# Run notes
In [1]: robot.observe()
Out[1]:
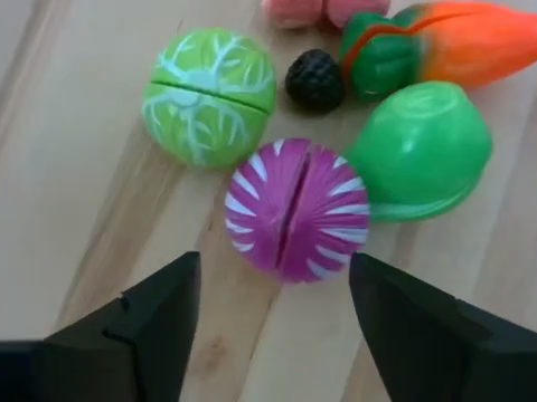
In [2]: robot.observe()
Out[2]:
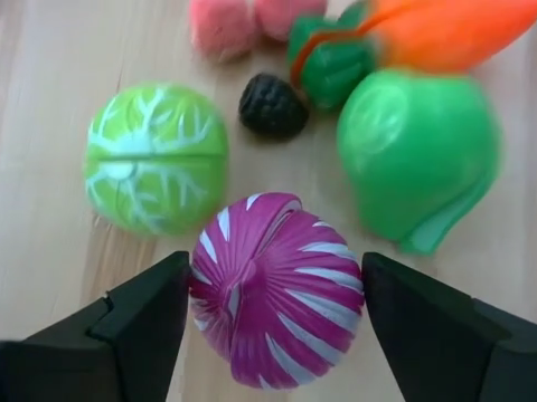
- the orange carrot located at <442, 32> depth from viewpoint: 12 cm
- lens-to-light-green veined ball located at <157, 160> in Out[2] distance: 11 cm
